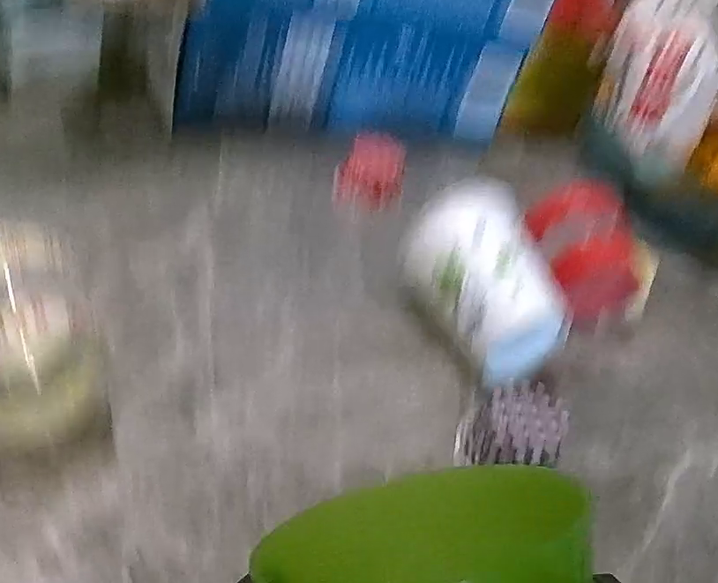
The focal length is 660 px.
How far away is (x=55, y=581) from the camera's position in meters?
0.19

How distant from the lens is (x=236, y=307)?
331 millimetres

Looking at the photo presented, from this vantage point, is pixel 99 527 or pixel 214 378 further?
pixel 214 378

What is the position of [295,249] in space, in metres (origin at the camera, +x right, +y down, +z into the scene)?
(-0.037, -0.025, 0.384)

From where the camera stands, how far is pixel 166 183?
0.41 metres

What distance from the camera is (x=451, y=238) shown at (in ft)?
1.08

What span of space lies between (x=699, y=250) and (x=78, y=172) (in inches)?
20.66

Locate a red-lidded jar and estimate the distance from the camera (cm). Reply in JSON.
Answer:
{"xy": [585, 250], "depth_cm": 37.3}

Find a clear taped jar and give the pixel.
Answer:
[19,347]

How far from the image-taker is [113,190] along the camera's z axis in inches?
15.56

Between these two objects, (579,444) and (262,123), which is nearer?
(579,444)

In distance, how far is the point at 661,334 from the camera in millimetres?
418

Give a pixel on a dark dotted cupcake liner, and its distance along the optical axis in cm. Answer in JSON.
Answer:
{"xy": [513, 422], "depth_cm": 26.7}

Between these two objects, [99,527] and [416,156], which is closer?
[99,527]

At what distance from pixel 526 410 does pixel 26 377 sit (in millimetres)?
202

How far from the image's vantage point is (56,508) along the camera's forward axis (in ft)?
0.71

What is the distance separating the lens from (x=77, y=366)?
0.755ft

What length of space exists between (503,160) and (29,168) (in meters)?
0.40

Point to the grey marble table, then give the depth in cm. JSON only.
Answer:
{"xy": [253, 427], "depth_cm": 27.1}

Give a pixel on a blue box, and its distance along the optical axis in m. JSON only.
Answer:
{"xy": [361, 66], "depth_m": 0.512}

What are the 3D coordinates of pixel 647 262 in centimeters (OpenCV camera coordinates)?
(20.2, -2.7, 43.6)

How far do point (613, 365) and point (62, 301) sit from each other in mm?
302
